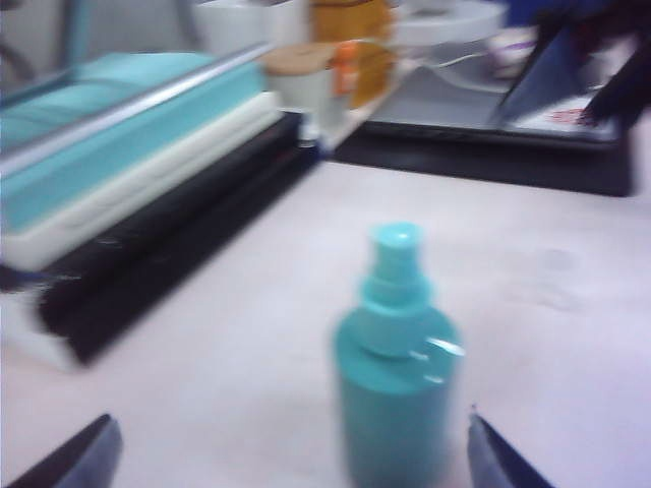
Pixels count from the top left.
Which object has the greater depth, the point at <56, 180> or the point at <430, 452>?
The point at <56, 180>.
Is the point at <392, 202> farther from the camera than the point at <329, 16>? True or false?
False.
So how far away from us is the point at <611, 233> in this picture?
31.7 cm.
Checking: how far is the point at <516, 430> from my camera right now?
20.5 cm.
